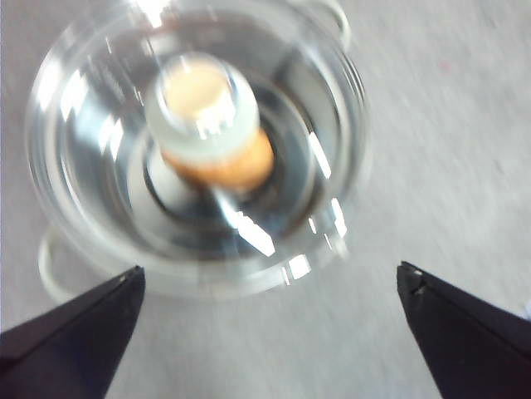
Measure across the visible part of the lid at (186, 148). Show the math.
Physical size ≈ 23.9 cm
Edge pixels: (28, 148), (364, 148)
Apparent size = 364 − 28 = 336 px
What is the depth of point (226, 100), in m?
0.220
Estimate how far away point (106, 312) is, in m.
0.105
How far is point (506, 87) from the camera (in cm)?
45.1
